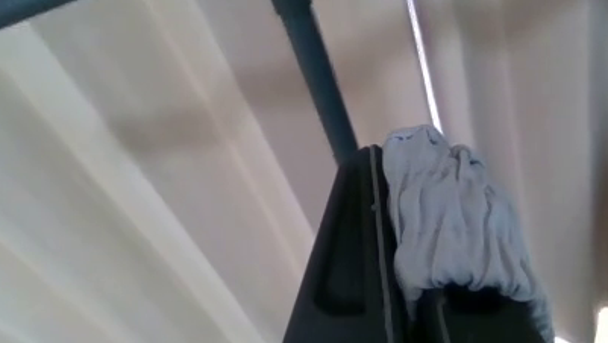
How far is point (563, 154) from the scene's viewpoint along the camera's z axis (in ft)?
2.04

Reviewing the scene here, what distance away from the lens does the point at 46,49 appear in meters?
0.53

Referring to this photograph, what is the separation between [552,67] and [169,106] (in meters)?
0.44

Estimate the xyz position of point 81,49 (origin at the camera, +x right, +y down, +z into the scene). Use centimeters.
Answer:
(-22.5, -12.4, 53.0)

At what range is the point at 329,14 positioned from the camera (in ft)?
1.67

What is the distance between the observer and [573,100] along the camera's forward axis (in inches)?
22.38

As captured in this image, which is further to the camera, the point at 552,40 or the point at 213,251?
the point at 213,251

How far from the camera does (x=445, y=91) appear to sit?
21.82 inches

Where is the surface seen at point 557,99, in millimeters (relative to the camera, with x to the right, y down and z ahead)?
(307, -87, 569)

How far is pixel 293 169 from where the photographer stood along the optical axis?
63.3cm

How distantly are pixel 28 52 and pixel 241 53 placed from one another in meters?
0.21

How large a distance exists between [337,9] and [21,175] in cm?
43.0

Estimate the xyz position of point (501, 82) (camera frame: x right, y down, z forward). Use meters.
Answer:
(0.228, -0.102, 0.551)

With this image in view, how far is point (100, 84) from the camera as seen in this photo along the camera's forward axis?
1.822 ft

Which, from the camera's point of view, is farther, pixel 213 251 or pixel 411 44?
pixel 213 251

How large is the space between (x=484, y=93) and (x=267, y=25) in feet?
0.84

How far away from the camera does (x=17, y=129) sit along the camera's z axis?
1.928ft

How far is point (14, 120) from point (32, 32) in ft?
0.38

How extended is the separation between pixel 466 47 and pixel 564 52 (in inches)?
4.62

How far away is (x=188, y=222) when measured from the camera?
0.69m
